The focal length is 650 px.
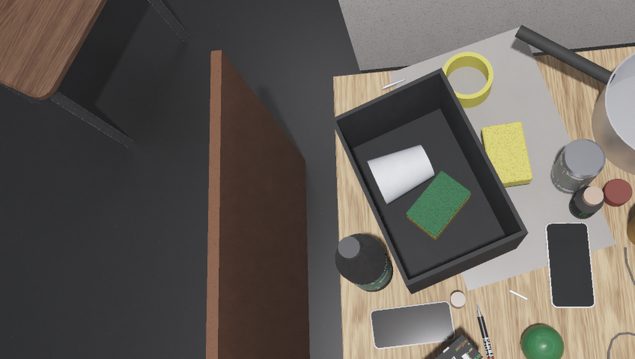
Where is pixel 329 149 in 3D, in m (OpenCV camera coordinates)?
(0.034, -0.088, 1.877)

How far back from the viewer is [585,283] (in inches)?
42.78

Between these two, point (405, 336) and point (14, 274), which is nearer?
point (405, 336)

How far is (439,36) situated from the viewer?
1.72 m

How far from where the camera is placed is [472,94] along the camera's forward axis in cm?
116.2

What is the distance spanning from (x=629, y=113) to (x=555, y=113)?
0.408 ft

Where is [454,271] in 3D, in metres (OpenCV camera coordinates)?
(0.227, 0.153, 1.071)

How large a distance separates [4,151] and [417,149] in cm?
151.8

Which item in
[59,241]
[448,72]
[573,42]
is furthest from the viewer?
[59,241]

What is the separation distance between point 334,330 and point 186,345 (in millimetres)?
422

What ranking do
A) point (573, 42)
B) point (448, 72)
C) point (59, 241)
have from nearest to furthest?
point (448, 72)
point (573, 42)
point (59, 241)

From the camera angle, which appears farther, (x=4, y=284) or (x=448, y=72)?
(x=4, y=284)

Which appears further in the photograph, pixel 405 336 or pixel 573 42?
pixel 573 42

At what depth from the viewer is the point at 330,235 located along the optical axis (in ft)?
5.95

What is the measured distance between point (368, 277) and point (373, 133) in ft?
1.06

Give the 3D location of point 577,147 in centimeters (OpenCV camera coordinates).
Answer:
(41.6, -5.1, 103.1)

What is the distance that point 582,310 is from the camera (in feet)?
3.56

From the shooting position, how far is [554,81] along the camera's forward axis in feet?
3.90

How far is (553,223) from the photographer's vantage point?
3.677 ft

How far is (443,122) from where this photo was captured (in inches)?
47.49

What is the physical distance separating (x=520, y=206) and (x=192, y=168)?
3.573 feet

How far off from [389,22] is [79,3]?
2.547 ft

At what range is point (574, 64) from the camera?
3.501ft
